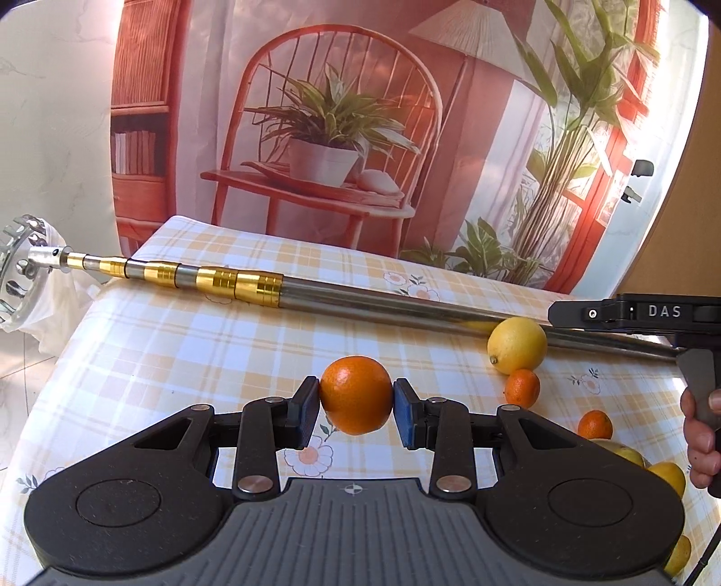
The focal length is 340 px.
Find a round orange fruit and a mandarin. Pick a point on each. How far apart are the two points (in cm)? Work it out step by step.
Round orange fruit: at (356, 387), depth ≈ 13.7 cm
Mandarin: at (594, 426), depth ≈ 23.0 cm
Difference in the image plane ≈ 22.5 cm
Depth difference = 23.0 - 13.7 = 9.3 cm
Total distance = √(difference in the image plane² + depth difference²) = √(22.5² + 9.3²) = 24.3 cm
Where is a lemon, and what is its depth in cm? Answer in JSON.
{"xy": [517, 342], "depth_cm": 27.0}
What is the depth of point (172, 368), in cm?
22.0
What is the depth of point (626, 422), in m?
0.270
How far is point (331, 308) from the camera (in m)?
0.301
